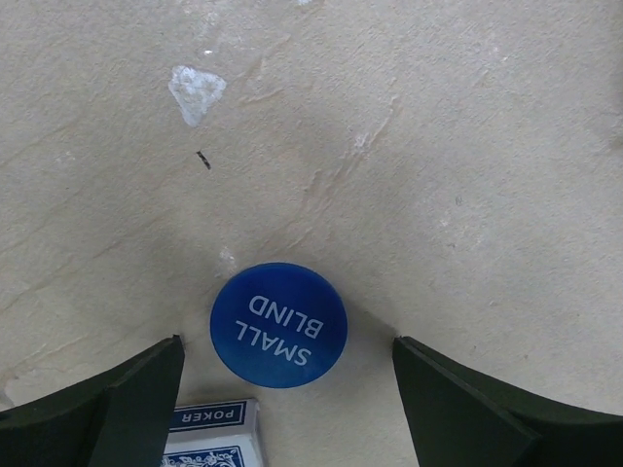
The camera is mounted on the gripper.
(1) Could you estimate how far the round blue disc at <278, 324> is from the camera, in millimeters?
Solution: Its depth is about 148 millimeters.
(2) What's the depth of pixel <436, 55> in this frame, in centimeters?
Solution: It's about 12.8 centimeters away.
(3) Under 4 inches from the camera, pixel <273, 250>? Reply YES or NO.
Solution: NO
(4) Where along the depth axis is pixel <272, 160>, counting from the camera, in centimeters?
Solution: Close to 13.6 centimeters.
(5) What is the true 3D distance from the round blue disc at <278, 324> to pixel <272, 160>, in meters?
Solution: ~0.057 meters
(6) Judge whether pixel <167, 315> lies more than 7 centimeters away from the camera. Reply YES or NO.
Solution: YES
